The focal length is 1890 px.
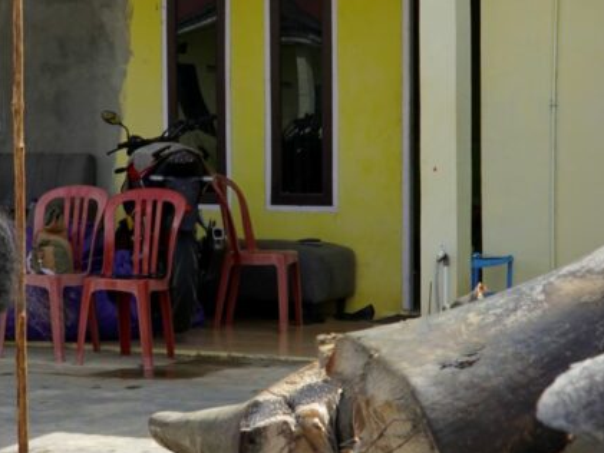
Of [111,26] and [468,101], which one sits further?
[111,26]

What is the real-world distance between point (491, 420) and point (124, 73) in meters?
10.1

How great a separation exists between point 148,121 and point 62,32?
938 millimetres

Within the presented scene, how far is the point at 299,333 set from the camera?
1182cm

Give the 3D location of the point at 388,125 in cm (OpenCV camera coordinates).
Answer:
(57, -67, 1249)

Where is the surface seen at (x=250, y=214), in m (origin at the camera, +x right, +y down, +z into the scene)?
(-0.35, -0.08, 12.93)

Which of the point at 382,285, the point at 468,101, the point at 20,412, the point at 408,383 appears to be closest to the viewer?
the point at 408,383

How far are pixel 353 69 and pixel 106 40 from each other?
74.1 inches

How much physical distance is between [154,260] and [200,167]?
125 cm

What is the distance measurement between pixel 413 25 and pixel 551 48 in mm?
1584

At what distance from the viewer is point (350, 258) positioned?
1248 cm

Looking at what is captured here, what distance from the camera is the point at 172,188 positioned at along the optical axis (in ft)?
38.2

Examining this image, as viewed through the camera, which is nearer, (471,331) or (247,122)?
(471,331)

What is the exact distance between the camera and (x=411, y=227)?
12421 millimetres

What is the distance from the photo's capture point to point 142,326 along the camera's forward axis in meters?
10.4

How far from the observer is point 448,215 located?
10.3 metres

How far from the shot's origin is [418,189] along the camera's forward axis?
12564 millimetres

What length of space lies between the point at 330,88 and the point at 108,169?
1763 millimetres

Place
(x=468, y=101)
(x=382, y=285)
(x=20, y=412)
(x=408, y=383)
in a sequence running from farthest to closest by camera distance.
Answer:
1. (x=382, y=285)
2. (x=468, y=101)
3. (x=20, y=412)
4. (x=408, y=383)

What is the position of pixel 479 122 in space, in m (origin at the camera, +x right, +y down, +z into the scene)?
(1.08, -0.63, 11.59)

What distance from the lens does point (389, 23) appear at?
1239 cm

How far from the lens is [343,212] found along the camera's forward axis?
12.6 metres

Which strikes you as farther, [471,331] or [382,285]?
[382,285]
